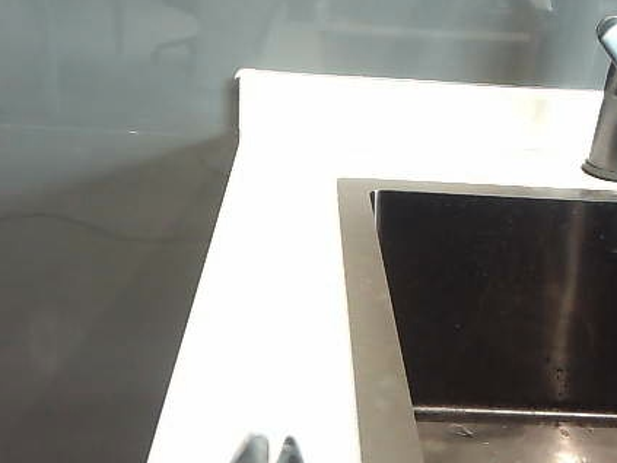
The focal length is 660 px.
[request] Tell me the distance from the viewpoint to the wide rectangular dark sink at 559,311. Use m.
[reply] roughly 0.540 meters
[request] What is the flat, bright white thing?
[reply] It is a countertop.
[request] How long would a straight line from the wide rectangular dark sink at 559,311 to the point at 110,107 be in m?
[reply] roughly 0.440 meters
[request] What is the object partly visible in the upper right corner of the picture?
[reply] It appears to be a faucet.
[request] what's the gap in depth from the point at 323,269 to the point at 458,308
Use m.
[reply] roughly 0.159 meters
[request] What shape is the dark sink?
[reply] Rectangular with straight sides
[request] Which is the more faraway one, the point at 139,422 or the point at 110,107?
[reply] the point at 139,422
